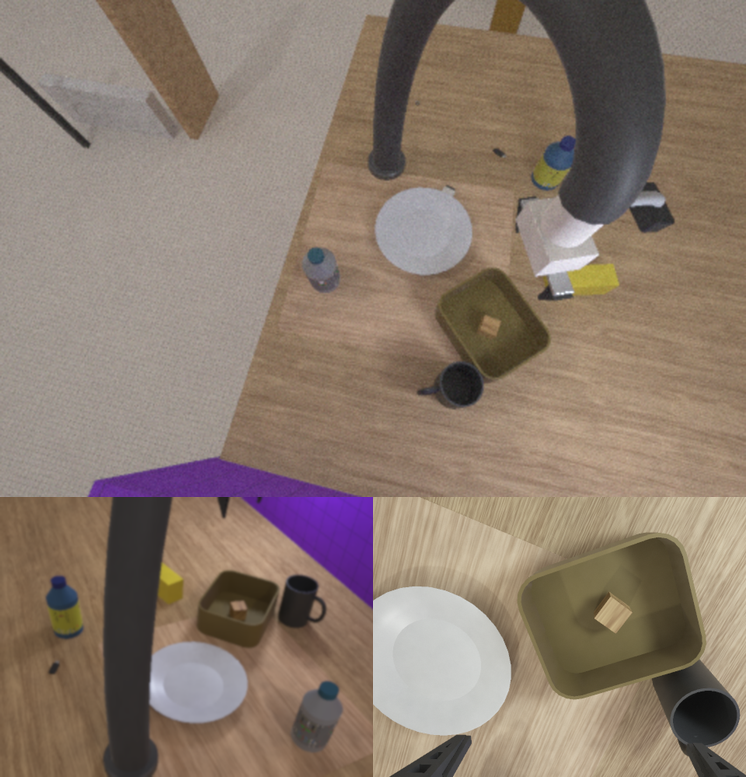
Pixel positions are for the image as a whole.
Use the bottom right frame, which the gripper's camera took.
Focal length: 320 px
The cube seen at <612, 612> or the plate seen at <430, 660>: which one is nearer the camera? Should be the cube.
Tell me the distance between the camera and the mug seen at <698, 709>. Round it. 16 inches from the camera.
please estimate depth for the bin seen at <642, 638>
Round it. The depth is 16 inches.
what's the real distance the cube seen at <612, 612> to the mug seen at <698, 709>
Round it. Somewhere around 7 inches.
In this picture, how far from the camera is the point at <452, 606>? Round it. Roughly 16 inches.
